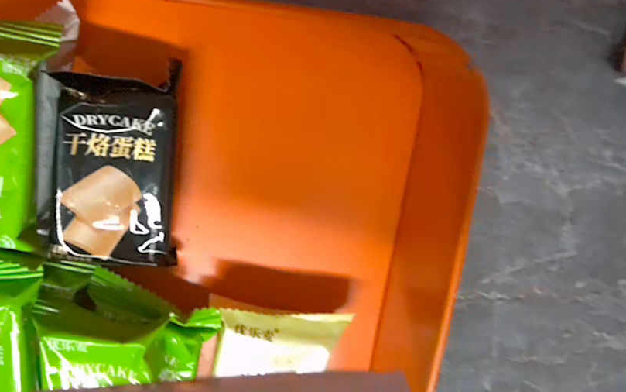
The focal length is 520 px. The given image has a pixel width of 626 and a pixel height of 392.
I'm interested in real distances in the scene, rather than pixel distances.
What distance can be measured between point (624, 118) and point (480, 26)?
63mm

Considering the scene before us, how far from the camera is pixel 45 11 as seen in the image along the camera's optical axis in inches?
6.81

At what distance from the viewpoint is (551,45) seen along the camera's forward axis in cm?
20.6

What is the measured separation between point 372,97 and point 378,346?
3.65 inches

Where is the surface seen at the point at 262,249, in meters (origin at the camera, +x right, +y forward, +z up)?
(-0.022, 0.211, -0.020)

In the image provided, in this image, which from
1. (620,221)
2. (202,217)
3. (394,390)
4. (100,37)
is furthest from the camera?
(620,221)

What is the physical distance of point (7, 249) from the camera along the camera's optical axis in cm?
17.1

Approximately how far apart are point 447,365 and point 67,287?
0.517ft

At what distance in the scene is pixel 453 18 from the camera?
7.85 inches

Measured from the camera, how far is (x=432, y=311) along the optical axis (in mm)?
170

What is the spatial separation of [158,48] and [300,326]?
4.44 inches

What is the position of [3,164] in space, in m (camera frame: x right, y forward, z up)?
(-0.104, 0.160, 0.010)

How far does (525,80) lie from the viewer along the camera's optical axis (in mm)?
208

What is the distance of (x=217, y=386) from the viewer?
0.079 meters

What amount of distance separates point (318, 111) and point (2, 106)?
11.2 centimetres

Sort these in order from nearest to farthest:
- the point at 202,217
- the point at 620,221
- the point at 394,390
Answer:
the point at 394,390
the point at 202,217
the point at 620,221

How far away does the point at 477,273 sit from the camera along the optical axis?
225 millimetres

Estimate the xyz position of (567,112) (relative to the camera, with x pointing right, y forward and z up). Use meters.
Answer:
(0.092, 0.213, 0.030)

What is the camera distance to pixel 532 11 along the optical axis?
20.2 centimetres

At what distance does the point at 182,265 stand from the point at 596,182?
0.162 meters

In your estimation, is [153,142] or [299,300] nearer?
[153,142]

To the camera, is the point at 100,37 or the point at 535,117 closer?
the point at 100,37

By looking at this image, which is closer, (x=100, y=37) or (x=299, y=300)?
(x=100, y=37)
